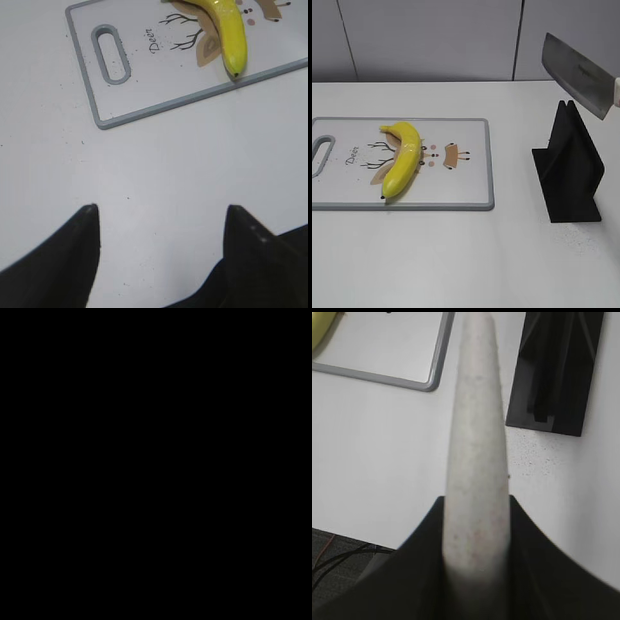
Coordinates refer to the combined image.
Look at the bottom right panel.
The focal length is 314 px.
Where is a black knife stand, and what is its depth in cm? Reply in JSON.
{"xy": [555, 370], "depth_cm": 21.1}
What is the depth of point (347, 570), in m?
1.247
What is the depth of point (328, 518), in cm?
37.9
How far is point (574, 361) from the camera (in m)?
0.317
